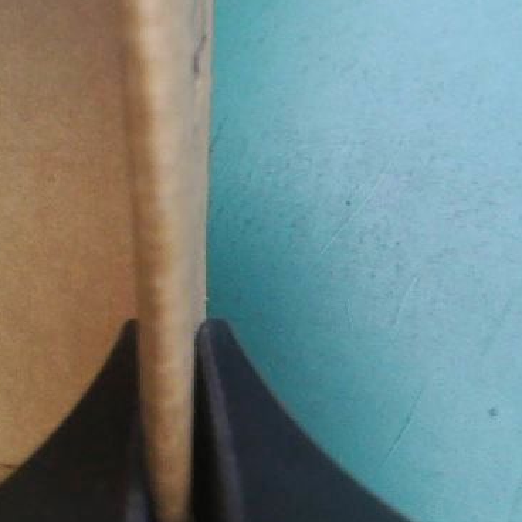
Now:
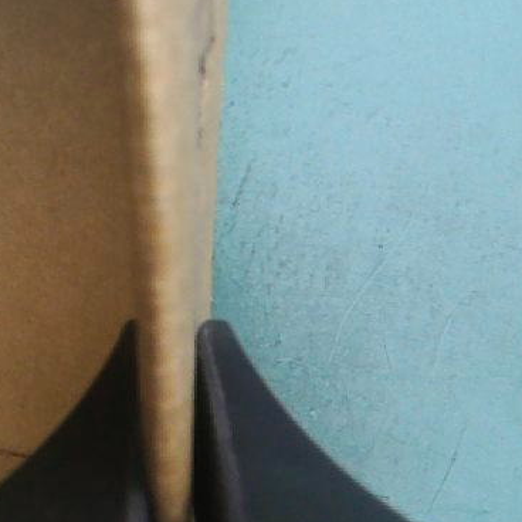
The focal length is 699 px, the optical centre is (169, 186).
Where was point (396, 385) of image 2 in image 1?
[354, 342]
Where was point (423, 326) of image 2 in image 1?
[386, 284]
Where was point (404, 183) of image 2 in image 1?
[377, 138]
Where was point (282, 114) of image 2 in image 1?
[257, 70]
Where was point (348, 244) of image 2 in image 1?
[315, 201]
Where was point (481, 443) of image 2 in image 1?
[439, 403]
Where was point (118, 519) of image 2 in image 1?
on the gripper
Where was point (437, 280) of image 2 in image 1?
[405, 237]
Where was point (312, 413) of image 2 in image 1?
[269, 367]
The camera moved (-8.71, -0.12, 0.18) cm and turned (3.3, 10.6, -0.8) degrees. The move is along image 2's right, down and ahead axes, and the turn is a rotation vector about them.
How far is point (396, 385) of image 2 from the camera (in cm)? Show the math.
Same point in image 1: (354, 342)
Lens distortion: small
With the camera's turn undone = (354, 342) rotated by (-3.3, -10.6, 0.8) degrees = (220, 381)
Shift in x = 220 - 396 = -176 px
Pixels from centre = 220 - 169 = 51 px
Depth = (focal length · move right - pixels from centre · move ahead) / shift = (699 · (-8.71) - 51 · 0.18) / (-176) = (-6088.29 - 9.18) / (-176) = -6097.47 / (-176) = 34.6 cm
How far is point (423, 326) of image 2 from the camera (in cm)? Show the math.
Same point in image 1: (386, 284)
Lens distortion: small
With the camera's turn undone = (386, 284) rotated by (-3.3, -10.6, 0.8) degrees = (250, 323)
Shift in x = 250 - 423 = -173 px
Pixels from centre = 250 - 169 = 81 px
Depth = (focal length · move right - pixels from centre · move ahead) / shift = (699 · (-8.71) - 81 · 0.18) / (-173) = (-6088.29 - 14.58) / (-173) = -6102.87 / (-173) = 35.3 cm
